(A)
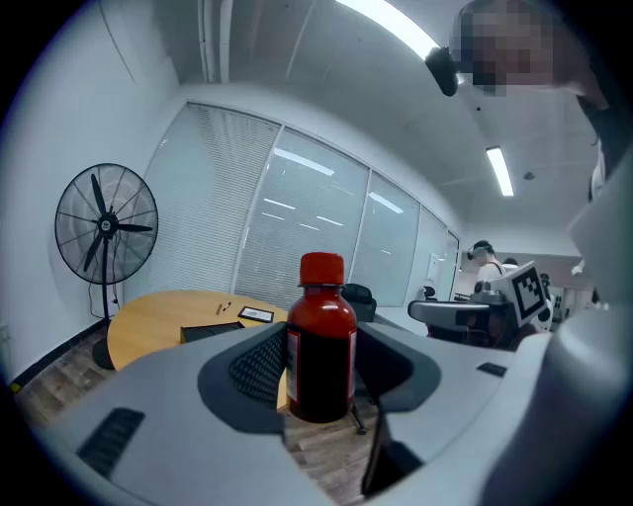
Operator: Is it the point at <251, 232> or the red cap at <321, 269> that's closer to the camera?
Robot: Going with the red cap at <321, 269>.
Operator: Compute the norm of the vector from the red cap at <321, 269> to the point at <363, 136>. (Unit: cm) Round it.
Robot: Approximately 213 cm.
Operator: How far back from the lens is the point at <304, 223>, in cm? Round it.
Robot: Its depth is about 132 cm.
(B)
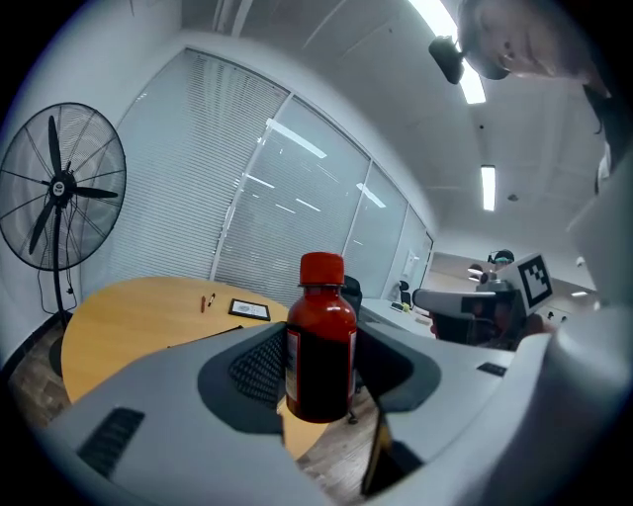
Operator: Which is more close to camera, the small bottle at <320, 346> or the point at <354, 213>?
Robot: The small bottle at <320, 346> is the nearer one.
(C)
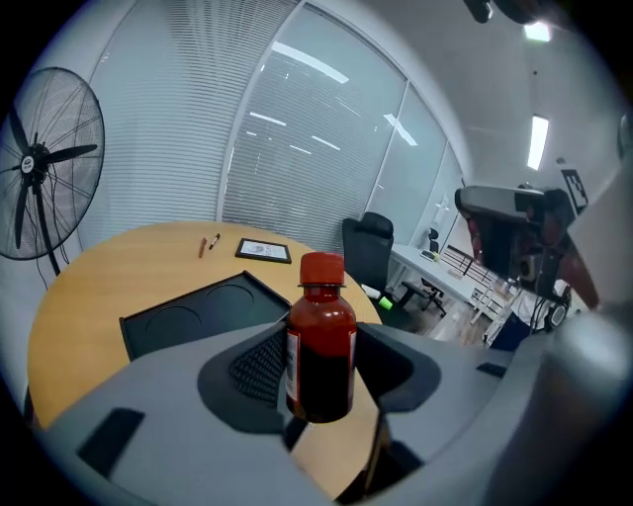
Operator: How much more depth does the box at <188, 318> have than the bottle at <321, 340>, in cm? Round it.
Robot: About 9 cm.
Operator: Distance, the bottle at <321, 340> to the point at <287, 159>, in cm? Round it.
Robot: Close to 94 cm.
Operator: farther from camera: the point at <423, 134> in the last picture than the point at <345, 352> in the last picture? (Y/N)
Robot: Y
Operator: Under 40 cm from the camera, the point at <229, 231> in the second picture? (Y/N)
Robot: N
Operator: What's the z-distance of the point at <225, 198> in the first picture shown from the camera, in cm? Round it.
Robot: Close to 105 cm.
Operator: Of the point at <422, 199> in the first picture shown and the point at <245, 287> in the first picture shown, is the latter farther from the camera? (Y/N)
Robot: N
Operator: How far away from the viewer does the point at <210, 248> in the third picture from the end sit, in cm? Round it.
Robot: 103 cm or so.
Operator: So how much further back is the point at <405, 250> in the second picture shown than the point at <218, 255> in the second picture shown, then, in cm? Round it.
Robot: Depth difference is 144 cm.
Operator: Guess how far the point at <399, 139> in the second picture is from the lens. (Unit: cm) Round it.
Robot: About 177 cm from the camera.
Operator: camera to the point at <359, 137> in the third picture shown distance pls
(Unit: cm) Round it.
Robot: Its depth is about 89 cm.
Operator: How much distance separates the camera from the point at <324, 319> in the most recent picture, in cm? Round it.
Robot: 7 cm, roughly.
